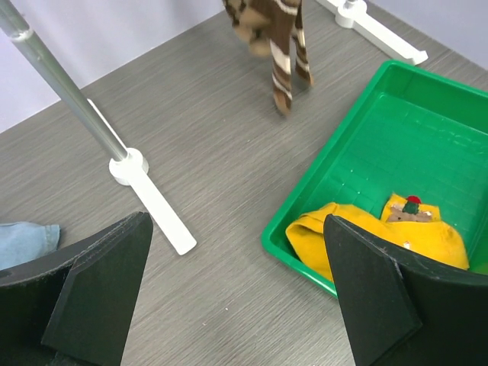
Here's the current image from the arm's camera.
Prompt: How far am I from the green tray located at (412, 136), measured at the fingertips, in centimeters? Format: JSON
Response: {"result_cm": 43.6}

